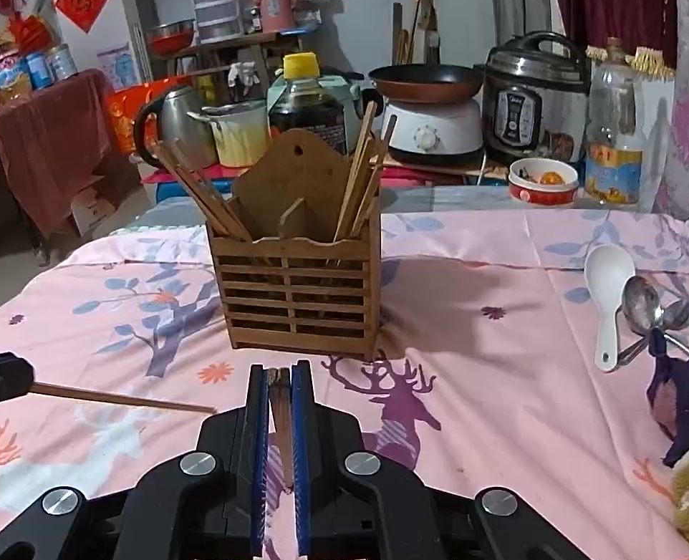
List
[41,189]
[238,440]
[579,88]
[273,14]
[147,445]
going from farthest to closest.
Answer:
[273,14] → [41,189] → [579,88] → [147,445] → [238,440]

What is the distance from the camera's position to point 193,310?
474 mm

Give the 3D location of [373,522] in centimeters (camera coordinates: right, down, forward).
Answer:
(0.7, 4.4, 7.1)

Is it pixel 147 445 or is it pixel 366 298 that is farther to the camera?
pixel 366 298

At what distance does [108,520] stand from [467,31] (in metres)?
2.356

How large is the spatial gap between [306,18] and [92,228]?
1.528 meters

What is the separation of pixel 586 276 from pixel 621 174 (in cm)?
28.0

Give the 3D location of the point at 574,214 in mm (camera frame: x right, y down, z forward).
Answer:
(345, -92, 587)

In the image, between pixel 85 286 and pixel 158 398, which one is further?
pixel 85 286

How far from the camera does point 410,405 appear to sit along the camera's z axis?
34.3cm

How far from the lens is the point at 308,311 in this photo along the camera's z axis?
40.0cm

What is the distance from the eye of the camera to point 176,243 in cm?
63.6

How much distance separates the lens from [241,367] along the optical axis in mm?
397

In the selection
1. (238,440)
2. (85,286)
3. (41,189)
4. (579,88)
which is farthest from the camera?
(41,189)

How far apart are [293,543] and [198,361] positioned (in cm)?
21.7

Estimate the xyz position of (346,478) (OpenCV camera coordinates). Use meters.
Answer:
(0.001, 0.038, 0.079)

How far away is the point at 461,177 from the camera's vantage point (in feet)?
2.937

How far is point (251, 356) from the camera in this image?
1.352ft

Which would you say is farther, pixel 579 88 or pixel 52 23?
pixel 52 23

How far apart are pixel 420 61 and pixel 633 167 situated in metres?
1.787

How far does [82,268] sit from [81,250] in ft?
0.242

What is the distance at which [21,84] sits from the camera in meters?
1.348

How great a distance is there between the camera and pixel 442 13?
1887 mm
